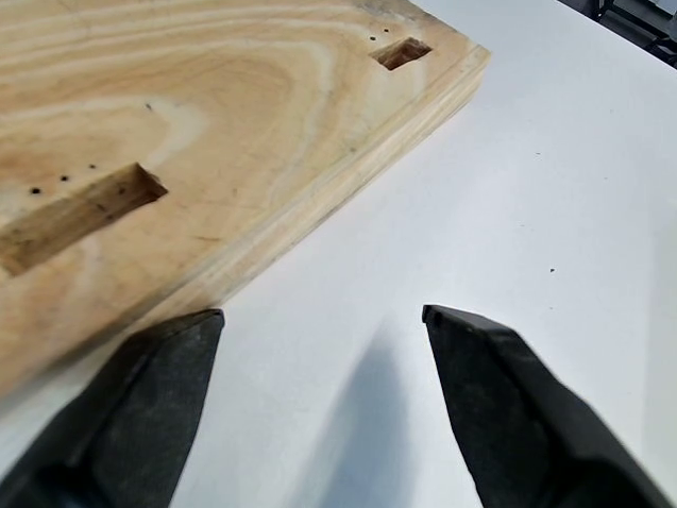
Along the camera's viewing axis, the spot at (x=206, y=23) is 6 inches out.
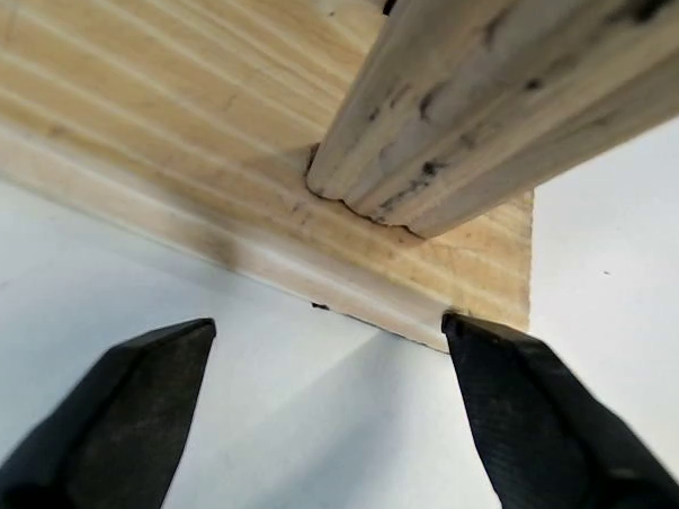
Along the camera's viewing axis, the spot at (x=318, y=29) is 5 inches out.
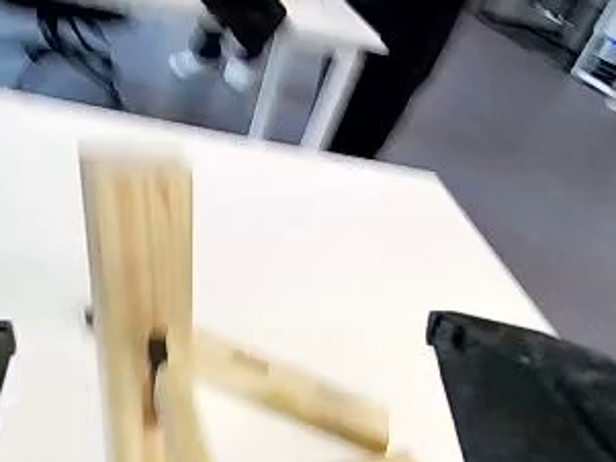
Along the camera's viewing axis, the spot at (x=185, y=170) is 8 inches out.
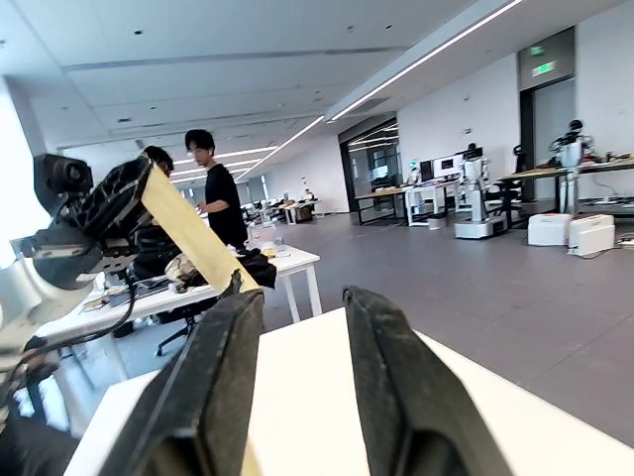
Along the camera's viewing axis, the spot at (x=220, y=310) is 3 inches out.
